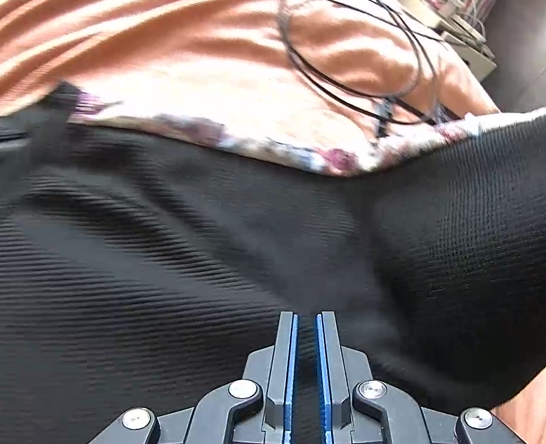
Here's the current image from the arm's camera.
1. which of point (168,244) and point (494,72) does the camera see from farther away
point (494,72)
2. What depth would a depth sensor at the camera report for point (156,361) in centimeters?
12.5
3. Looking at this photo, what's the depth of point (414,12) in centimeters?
98.8
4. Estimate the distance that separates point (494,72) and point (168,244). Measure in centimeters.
154.9
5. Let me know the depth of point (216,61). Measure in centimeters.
25.1
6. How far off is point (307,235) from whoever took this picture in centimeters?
19.4
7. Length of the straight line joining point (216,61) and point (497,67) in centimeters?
143.4
